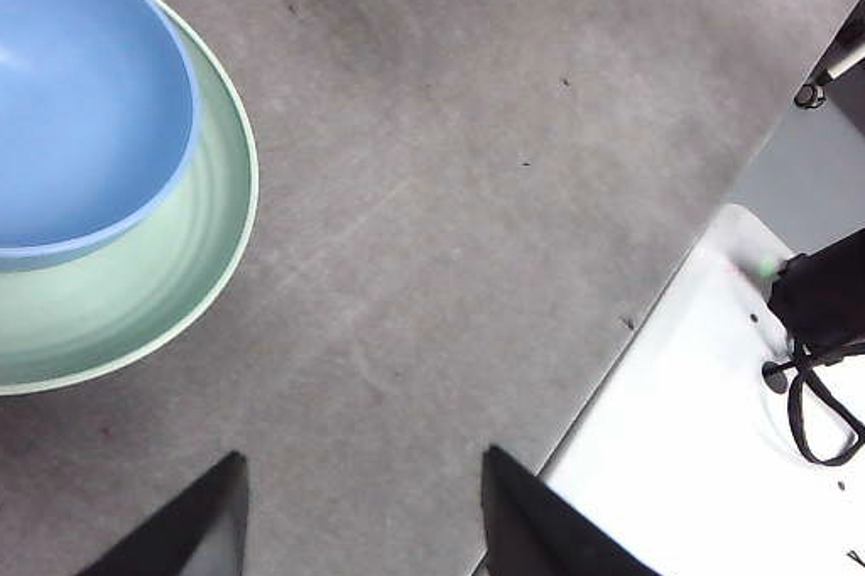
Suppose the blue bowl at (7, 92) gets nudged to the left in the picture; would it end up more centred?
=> no
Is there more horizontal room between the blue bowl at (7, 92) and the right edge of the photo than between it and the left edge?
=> yes
